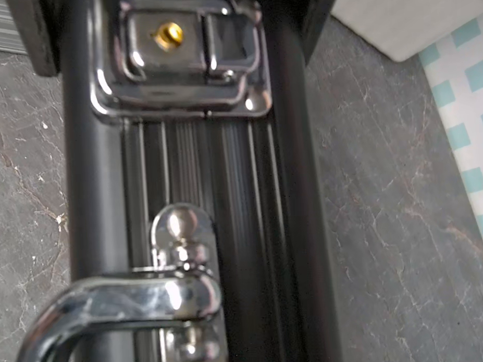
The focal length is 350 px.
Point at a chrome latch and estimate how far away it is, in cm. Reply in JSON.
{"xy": [177, 47], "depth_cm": 7.7}
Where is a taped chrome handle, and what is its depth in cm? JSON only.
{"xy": [163, 298], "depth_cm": 6.5}
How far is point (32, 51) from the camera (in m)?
0.091
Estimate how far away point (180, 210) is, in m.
0.074
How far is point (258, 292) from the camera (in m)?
0.080
